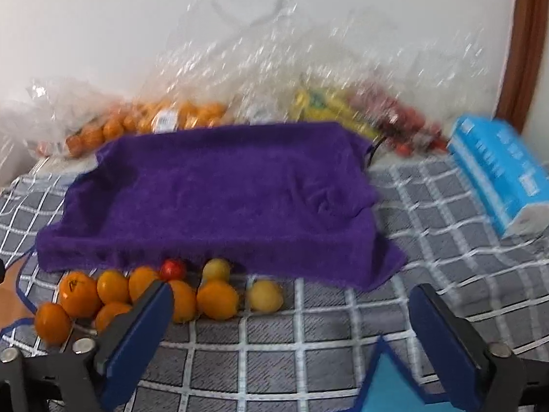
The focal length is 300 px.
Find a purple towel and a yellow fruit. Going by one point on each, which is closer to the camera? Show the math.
Purple towel: at (216, 187), depth ≈ 34.8 cm
Yellow fruit: at (264, 294), depth ≈ 22.5 cm
Comparison: 22.5 < 34.8
Closer to the camera: yellow fruit
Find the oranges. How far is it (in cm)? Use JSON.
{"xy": [78, 294], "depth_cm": 20.3}
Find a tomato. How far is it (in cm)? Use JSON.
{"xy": [172, 270], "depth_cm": 23.9}
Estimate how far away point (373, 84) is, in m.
0.379
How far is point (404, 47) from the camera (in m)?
0.446
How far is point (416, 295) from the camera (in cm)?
10.1
